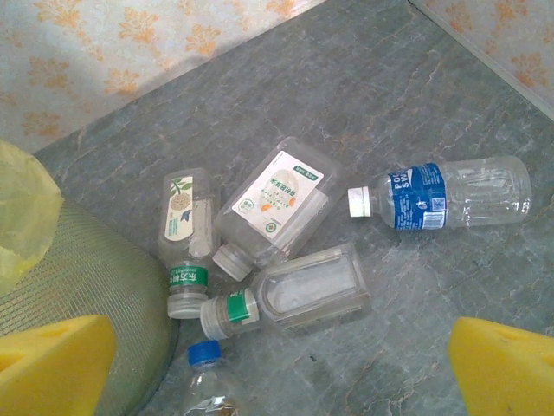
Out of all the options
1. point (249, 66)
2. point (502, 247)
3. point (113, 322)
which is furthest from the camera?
point (249, 66)

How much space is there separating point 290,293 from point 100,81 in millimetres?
443

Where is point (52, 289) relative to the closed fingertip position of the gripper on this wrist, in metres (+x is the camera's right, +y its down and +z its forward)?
(-0.149, 0.020, 0.125)

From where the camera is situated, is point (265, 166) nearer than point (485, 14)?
Yes

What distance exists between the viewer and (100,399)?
0.921 feet

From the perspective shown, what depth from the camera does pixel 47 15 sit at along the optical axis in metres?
0.423

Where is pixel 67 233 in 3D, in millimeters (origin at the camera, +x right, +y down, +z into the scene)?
(-155, 21, 243)

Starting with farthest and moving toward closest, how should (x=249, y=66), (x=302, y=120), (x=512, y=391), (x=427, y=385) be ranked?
1. (x=249, y=66)
2. (x=302, y=120)
3. (x=427, y=385)
4. (x=512, y=391)

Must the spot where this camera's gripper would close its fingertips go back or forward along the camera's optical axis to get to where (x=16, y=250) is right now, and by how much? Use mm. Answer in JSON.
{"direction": "forward", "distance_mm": 82}

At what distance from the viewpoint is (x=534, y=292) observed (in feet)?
1.021

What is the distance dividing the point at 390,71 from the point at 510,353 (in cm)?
45.8

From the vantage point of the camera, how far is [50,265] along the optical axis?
0.723 ft

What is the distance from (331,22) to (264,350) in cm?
48.5

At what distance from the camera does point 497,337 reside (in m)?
0.077

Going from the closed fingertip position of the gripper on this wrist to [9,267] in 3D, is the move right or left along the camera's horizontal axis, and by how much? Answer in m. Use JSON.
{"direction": "left", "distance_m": 0.136}

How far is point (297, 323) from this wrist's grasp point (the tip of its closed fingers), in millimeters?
224

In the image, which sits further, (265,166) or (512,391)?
(265,166)

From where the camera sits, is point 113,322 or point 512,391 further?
point 113,322

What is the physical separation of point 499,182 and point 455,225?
54 millimetres

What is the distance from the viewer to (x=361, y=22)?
0.518m

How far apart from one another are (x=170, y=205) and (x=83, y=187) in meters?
0.211

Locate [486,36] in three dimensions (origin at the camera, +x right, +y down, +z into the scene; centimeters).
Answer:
(29.6, -24.2, 48.3)

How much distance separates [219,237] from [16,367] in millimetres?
315

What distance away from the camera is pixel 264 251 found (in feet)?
1.102

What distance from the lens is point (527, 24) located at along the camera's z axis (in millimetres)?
418

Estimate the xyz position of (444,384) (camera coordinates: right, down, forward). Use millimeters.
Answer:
(145, 158, 296)

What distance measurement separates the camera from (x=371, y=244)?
1.197 ft
